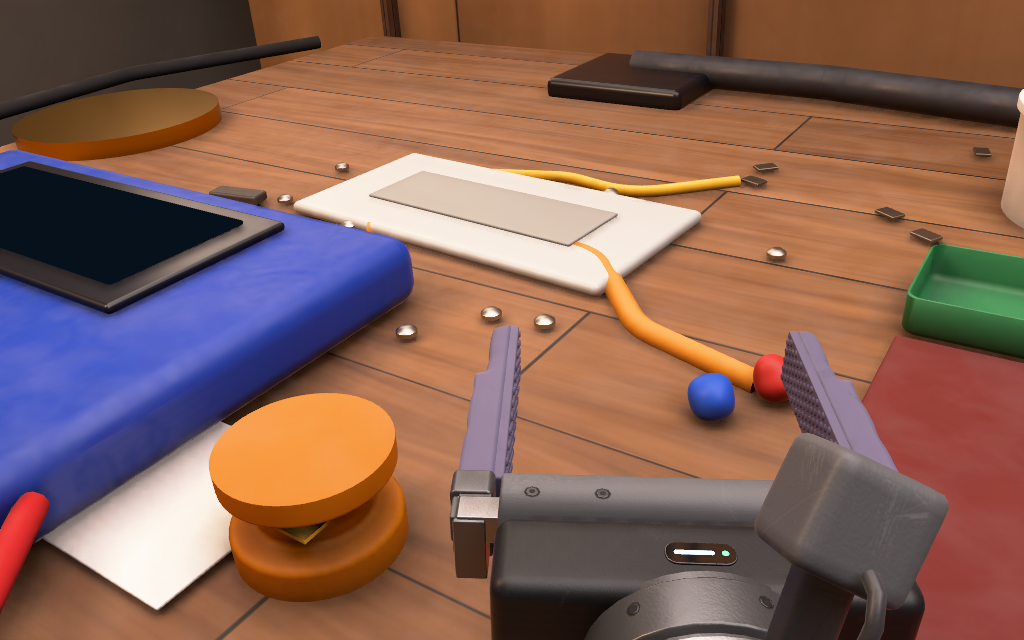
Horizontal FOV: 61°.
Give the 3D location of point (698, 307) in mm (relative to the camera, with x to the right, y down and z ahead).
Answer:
(140, -9, 649)

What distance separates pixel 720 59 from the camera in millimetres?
1158

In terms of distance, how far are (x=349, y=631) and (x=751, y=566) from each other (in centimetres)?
23.3

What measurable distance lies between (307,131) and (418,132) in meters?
0.150

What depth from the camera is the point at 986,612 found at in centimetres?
38.0

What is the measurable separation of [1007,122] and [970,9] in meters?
0.299

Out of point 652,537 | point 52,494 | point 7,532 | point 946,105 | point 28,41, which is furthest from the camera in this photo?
point 28,41

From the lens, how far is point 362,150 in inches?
40.61

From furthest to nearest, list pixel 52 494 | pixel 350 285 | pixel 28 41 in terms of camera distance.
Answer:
pixel 28 41, pixel 350 285, pixel 52 494

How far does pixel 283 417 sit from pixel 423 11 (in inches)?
54.57

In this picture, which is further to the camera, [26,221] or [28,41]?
[28,41]

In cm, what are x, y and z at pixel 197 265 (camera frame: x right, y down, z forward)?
(-22.5, -3.9, 61.6)

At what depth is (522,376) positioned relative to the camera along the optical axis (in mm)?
578

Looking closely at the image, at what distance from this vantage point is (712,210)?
812 millimetres

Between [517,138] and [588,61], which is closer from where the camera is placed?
[517,138]

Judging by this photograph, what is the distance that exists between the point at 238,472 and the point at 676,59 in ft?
3.140

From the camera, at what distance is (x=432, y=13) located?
1.661 meters

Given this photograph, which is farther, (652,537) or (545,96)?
(545,96)

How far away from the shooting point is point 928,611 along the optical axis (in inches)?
15.05

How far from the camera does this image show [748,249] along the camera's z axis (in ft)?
2.404

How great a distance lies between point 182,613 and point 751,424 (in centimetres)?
32.9

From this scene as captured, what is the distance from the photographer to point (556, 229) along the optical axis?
2.475ft

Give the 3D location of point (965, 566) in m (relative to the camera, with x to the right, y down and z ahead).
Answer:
(0.212, 0.115, 0.404)
